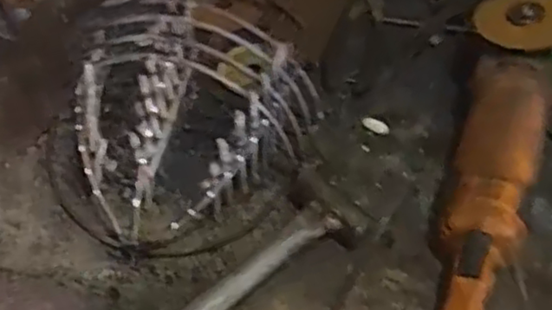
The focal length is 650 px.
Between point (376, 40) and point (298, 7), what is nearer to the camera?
point (376, 40)

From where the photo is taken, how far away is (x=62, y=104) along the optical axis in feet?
1.990

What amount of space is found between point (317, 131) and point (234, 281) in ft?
0.592

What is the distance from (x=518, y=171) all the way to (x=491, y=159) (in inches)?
0.85

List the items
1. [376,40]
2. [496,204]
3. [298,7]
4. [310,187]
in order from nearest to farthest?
[496,204]
[310,187]
[376,40]
[298,7]

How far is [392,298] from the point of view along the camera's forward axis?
520 mm

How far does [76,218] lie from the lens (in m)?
0.532

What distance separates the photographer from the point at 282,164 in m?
0.597

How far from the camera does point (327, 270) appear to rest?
0.533 m

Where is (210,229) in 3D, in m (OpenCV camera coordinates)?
(-0.056, 0.063, 0.540)

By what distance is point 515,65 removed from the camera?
58.2cm

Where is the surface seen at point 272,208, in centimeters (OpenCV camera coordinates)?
(-0.4, 4.7, 56.7)

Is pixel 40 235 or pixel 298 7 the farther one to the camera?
pixel 298 7

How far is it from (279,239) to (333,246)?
0.050 meters

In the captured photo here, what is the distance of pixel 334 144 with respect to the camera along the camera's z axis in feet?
1.979

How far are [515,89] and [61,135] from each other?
399 mm

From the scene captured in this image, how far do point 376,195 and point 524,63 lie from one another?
166 millimetres

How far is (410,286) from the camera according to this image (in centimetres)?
53.2

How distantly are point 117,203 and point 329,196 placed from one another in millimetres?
181

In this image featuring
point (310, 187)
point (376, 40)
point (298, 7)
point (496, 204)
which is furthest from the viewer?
point (298, 7)

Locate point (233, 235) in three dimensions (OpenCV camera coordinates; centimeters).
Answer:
(-3.6, 6.8, 53.8)

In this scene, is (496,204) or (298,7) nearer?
(496,204)

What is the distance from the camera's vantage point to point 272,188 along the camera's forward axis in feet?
1.916
